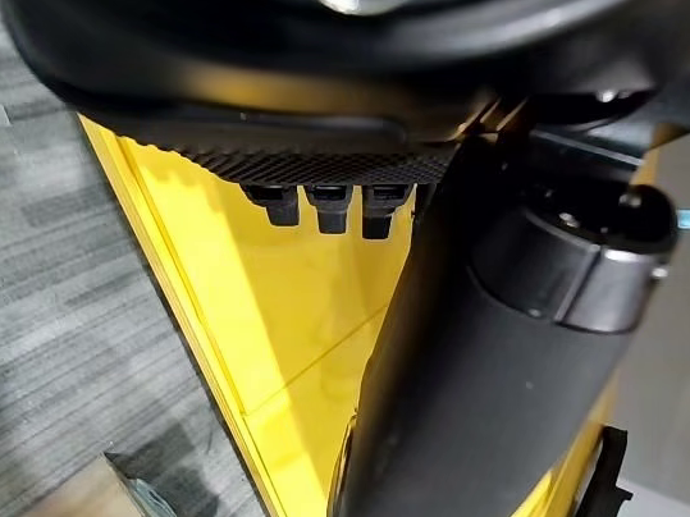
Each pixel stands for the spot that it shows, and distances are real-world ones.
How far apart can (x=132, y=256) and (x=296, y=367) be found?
278 millimetres

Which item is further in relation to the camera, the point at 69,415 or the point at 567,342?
the point at 69,415

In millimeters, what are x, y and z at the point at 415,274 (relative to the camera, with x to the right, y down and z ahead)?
(13, 3, 73)

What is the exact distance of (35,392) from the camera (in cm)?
51.8

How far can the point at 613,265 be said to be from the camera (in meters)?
0.052

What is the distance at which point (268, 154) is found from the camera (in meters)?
0.082

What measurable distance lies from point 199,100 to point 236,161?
0.038 meters

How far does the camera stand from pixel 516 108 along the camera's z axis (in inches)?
2.16

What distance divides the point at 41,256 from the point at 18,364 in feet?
0.455

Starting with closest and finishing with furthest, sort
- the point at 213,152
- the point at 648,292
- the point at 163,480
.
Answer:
1. the point at 648,292
2. the point at 213,152
3. the point at 163,480

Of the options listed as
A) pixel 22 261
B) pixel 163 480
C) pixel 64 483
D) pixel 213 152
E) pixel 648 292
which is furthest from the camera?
pixel 163 480

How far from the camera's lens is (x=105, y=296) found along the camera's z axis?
21.61 inches

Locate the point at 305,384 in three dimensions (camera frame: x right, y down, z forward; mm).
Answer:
(-59, 188, 586)

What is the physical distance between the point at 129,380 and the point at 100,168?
30.8 centimetres

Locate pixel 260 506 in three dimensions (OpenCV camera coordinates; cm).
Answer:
(-17.6, 51.8, 82.4)

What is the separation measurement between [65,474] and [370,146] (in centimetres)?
70.5

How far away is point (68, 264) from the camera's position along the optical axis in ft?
1.690

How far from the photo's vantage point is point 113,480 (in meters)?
0.544

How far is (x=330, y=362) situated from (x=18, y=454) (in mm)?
420

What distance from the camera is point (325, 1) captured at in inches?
1.65

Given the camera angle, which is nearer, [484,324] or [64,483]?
[484,324]

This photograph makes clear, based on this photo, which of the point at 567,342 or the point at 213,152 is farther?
the point at 213,152

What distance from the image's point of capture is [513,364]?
2.46 inches
